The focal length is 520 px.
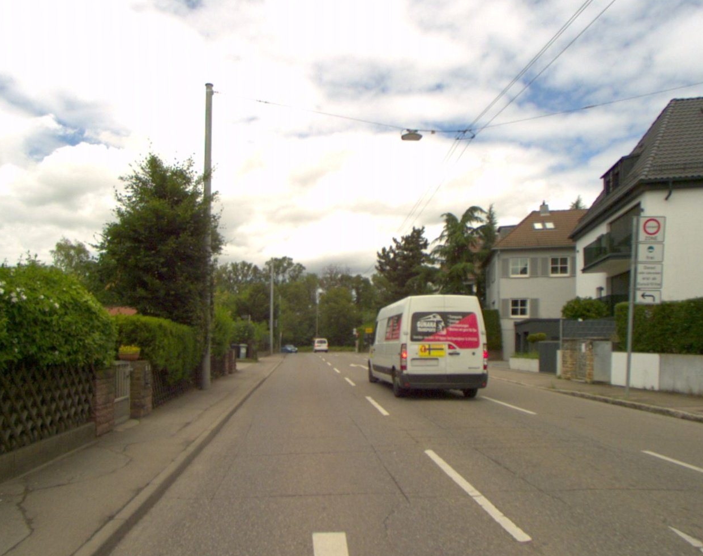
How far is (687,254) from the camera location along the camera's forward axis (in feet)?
71.2

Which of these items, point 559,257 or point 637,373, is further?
point 559,257

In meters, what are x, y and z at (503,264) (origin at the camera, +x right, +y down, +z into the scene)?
(10.70, -0.75, 39.08)

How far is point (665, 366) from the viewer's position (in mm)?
13568

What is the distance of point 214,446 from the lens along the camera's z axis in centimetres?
748

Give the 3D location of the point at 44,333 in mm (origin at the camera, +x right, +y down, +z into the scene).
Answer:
(-3085, 548, 4826)

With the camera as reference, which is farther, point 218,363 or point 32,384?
point 218,363

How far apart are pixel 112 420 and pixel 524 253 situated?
3971 cm

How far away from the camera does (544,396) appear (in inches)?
478

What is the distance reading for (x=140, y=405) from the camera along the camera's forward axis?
8.52 metres

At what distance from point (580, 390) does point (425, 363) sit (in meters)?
5.28

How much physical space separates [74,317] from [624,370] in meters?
14.6

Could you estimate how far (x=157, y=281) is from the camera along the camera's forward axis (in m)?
12.3

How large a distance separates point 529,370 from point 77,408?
17.1 meters

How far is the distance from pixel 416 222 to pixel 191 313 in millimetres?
45262

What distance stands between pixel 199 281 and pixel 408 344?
18.6 feet

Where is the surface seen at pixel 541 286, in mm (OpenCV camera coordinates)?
(13202, 808, 38533)

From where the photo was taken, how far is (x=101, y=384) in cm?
691

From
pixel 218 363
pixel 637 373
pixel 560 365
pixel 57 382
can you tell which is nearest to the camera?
pixel 57 382

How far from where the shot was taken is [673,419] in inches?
370

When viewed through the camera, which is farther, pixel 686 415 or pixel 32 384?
pixel 686 415

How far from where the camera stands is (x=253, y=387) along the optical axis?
50.2 ft

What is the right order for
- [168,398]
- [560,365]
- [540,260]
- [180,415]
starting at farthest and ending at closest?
1. [540,260]
2. [560,365]
3. [168,398]
4. [180,415]
